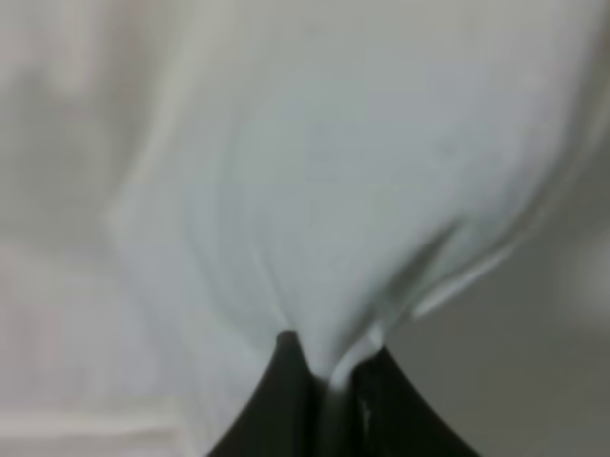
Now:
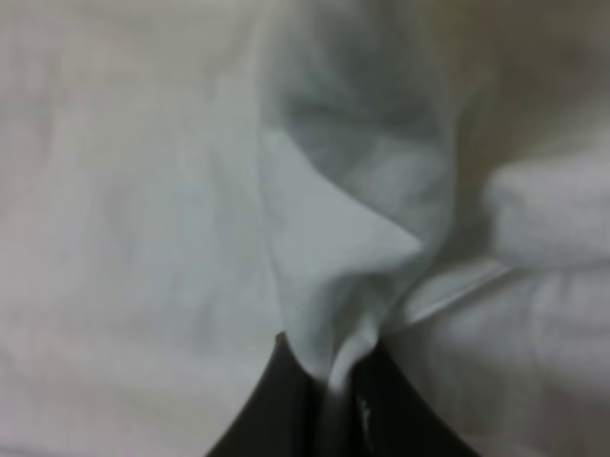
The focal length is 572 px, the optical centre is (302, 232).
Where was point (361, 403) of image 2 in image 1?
on the gripper
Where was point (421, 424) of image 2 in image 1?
on the gripper
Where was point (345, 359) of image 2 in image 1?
moved
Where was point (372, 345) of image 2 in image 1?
on the gripper
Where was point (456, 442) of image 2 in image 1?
on the gripper
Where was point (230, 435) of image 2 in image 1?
on the gripper
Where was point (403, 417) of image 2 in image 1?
on the gripper
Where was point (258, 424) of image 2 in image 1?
on the gripper
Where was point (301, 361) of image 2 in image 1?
moved
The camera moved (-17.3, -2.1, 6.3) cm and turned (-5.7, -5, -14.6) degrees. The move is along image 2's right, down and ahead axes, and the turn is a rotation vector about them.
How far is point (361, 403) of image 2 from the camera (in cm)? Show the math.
Match in image 1: it moves with the camera, so can't triangulate
Estimated depth ≈ 9.4 cm
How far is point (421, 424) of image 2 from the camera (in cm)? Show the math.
Match in image 1: it moves with the camera, so can't triangulate
Estimated depth ≈ 8.4 cm
